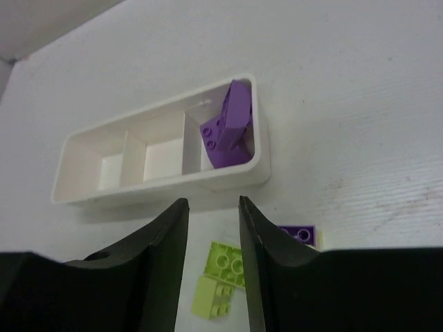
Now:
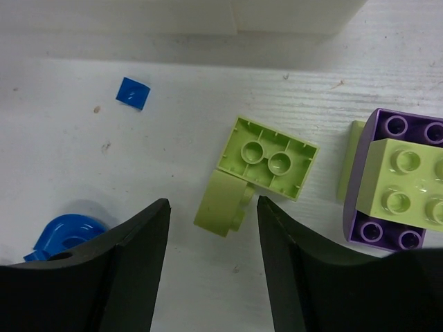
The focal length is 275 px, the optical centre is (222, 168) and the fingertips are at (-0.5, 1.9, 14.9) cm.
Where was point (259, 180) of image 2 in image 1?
[228, 279]
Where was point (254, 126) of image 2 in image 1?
[221, 245]
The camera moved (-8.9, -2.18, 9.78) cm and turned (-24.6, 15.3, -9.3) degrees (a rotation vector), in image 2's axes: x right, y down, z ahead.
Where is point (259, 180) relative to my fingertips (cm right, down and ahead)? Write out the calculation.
In image 1: (228, 279)
Lens distortion: small
Without the rotation = (228, 279) rotated by (24.6, -15.3, 9.3) degrees = (147, 150)
Parallax in x = 147 − 259 = -112 px
Pixels from centre = 147 − 222 = -75 px
Depth = (focal length × move right − pixels from centre × move ahead) ÷ parallax = (275 × (-8.9) − (-75) × 9.78) ÷ (-112) = (-2447.5 − (-733.5)) ÷ (-112) = -1714 ÷ (-112) = 15.3 cm
Right of the camera = (x − centre x) × depth ÷ focal length = (259 − 222) × 15.3 ÷ 275 = 2.1 cm
Down from the camera = (y − centre y) × depth ÷ focal length = (180 − 168) × 15.3 ÷ 275 = 0.7 cm
From the fingertips = (right, down, depth) − fingertips = (2.1, 0.7, 15.3) − (-0.5, 1.9, 14.9) = (2.6, -1.2, 0.4) cm
Between the fingers? maybe
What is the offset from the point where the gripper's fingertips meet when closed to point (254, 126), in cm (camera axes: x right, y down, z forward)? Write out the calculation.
In image 1: (221, 245)
Lens distortion: small
Without the rotation = (221, 245) rotated by (24.6, -15.3, 9.3) degrees = (143, 118)
Parallax in x = 143 − 254 = -111 px
Pixels from centre = 143 − 222 = -79 px
Depth = (focal length × move right − pixels from centre × move ahead) ÷ parallax = (275 × (-8.9) − (-79) × 9.78) ÷ (-111) = (-2447.5 − (-772.62)) ÷ (-111) = -1674.88 ÷ (-111) = 15.1 cm
Right of the camera = (x − centre x) × depth ÷ focal length = (254 − 222) × 15.1 ÷ 275 = 1.8 cm
Down from the camera = (y − centre y) × depth ÷ focal length = (126 − 168) × 15.1 ÷ 275 = -2.3 cm
From the fingertips = (right, down, depth) − fingertips = (1.8, -2.3, 15.1) − (-0.5, 1.9, 14.9) = (2.3, -4.2, 0.2) cm
Between the fingers? no
